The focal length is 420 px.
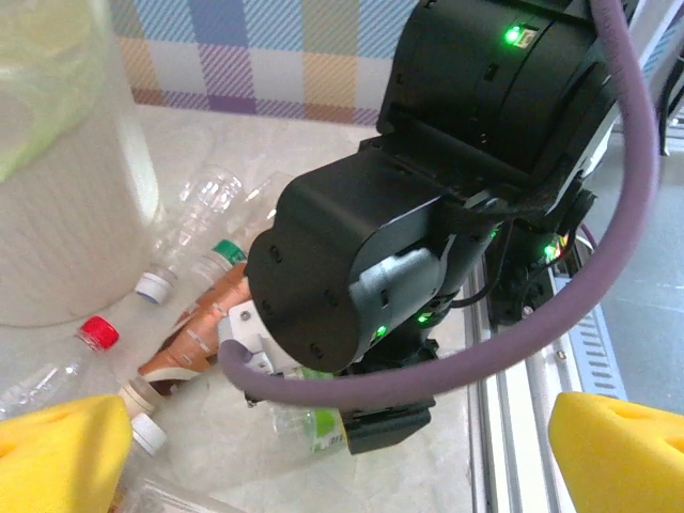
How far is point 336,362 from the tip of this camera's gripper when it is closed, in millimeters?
55

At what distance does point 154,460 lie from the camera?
33.9 cm

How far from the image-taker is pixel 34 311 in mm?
391

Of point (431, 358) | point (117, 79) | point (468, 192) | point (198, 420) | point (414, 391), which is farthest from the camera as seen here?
point (198, 420)

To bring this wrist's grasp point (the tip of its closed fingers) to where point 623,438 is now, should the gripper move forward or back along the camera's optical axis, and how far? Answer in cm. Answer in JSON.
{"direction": "back", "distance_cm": 2.1}

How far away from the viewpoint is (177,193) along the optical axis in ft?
1.802

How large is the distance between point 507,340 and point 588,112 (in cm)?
9.7

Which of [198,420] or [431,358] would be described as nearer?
[431,358]

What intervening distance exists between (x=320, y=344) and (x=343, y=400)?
5.0cm

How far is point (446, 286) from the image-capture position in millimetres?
205

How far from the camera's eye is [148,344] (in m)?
0.406

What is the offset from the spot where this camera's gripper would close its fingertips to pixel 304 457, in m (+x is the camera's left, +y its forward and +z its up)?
(0.027, 0.249, -0.129)

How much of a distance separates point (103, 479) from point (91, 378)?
0.353m

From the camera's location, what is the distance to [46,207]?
0.315m

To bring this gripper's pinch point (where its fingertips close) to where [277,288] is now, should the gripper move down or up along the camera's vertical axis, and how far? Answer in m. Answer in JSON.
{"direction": "up", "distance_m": 0.024}

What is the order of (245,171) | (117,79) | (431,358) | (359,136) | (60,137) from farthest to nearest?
(359,136)
(245,171)
(117,79)
(60,137)
(431,358)

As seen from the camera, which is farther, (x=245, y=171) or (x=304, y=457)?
(x=245, y=171)

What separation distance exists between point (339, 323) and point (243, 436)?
263mm

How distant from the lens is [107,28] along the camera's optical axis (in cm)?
30.3

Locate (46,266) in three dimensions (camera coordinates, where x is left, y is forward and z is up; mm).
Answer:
(247, 354, -8)

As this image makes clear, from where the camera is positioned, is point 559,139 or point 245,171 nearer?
point 559,139

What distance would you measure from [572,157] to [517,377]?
301mm

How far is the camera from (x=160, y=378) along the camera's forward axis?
0.348 m

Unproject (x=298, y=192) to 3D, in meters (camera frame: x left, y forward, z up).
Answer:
(0.012, 0.133, 0.021)

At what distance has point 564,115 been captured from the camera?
0.141 meters

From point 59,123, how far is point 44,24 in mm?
61

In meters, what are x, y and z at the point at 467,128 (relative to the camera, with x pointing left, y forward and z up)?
(-0.051, 0.161, 0.050)
